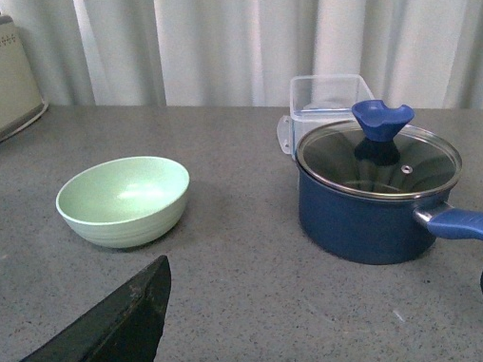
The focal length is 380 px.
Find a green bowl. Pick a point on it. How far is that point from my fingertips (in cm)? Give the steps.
Where the fingertips would meet: pixel (317, 266), depth ≈ 10.0 cm
Green bowl: pixel (123, 202), depth ≈ 45.8 cm
Forward = object depth − fingertip depth = 45.8 − 10.0 = 35.8 cm
Right of the fingertips ≈ -20.7 cm
Down from the fingertips ≈ 0.4 cm
Total distance = √(forward² + right² + down²) = √(35.8² + (-20.7)² + 0.4²) = 41.4 cm
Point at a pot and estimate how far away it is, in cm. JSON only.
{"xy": [354, 214], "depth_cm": 35.3}
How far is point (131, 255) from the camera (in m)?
0.398
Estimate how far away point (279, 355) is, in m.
0.296
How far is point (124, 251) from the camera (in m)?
0.402
